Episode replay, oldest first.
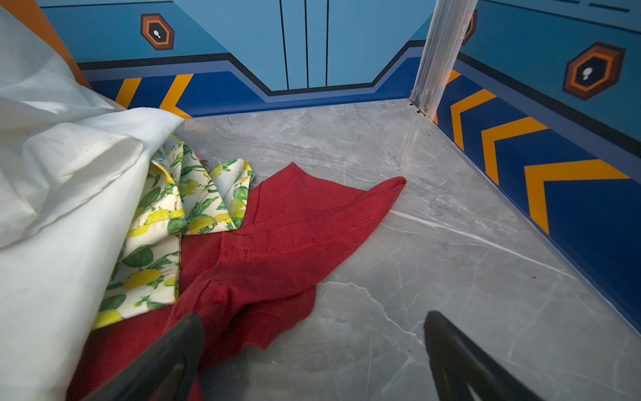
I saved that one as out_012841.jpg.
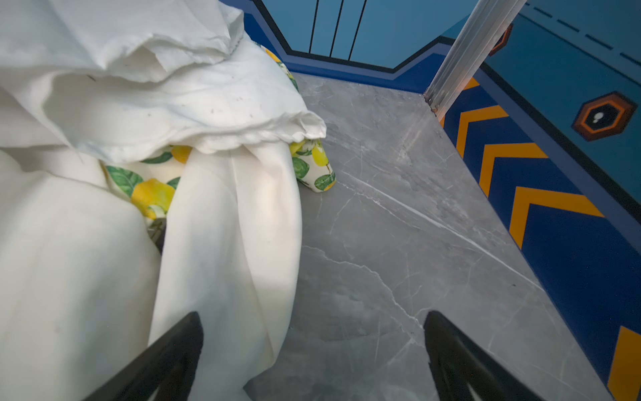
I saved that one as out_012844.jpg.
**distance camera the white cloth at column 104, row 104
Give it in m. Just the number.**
0.099

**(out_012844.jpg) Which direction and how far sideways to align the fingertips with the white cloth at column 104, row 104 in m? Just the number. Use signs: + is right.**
-0.091

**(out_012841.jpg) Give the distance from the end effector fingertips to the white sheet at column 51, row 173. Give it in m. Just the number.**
0.173

